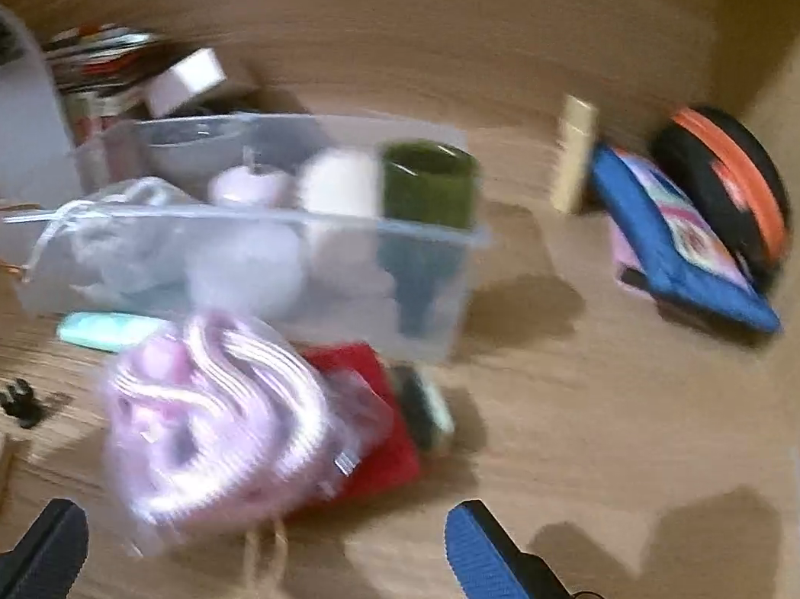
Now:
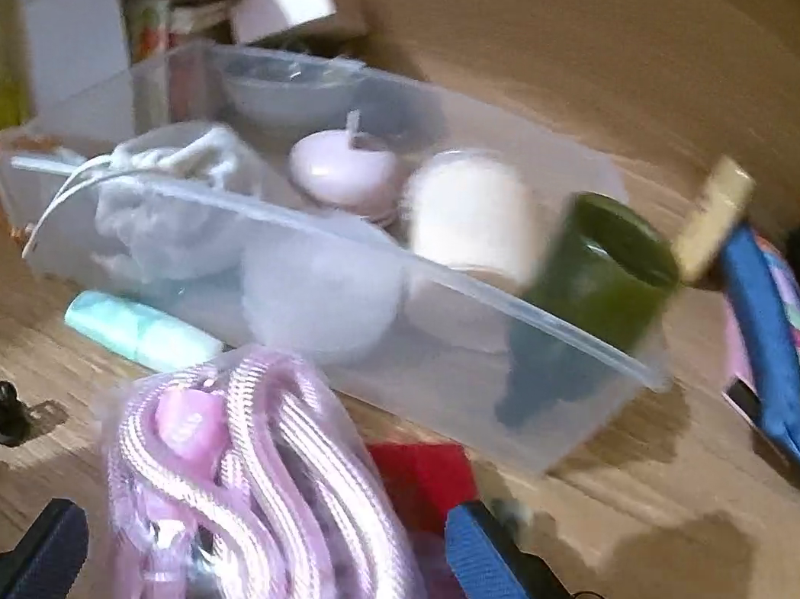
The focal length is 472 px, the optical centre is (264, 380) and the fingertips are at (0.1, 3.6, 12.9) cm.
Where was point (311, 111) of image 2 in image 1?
[221, 157]
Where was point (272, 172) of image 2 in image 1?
[195, 201]
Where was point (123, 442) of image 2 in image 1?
[117, 382]
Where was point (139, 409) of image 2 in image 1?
[125, 360]
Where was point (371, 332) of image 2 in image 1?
[285, 285]
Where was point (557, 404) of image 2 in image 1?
[437, 302]
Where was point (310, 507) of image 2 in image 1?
[254, 381]
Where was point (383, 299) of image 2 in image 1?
[292, 261]
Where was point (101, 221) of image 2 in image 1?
[77, 253]
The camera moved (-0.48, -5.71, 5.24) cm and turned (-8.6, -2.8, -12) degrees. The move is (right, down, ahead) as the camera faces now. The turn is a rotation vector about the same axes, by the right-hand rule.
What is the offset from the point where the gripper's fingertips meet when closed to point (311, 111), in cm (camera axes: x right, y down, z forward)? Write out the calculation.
Match in image 1: (221, 157)
Lens distortion: too large to triangulate
Depth ≈ 24.9 cm
Right of the camera ≈ 2.8 cm
Down from the camera ≈ -16.1 cm
From the fingertips = (right, down, depth) - fingertips = (2.8, -16.1, 24.9) - (0.1, 3.6, 12.9) = (2.7, -19.7, 12.0) cm
Would closing now pinch that exact spot? no
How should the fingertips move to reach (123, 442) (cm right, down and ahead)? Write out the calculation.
Match in image 1: (117, 382)
Lens distortion: small
With the camera's turn undone = (117, 382) rotated by (8.6, 2.8, 12) degrees = (150, 283)
Shift in y = 283 - 442 = -159 px
Pixels from centre = 283 - 380 = -97 px
Depth = (focal length · move down - pixels from centre · move ahead) / shift = (472 · (-5.71) - (-97) · 5.24) / (-159) = (-2695.12 - (-508.28)) / (-159) = -2186.84 / (-159) = 13.8 cm
Right of the camera ≈ -4.3 cm
Down from the camera ≈ 1.9 cm
From the fingertips = (right, down, depth) - fingertips = (-4.3, 1.9, 13.8) - (0.1, 3.6, 12.9) = (-4.4, -1.7, 0.9) cm
Would closing now pinch that exact spot? maybe
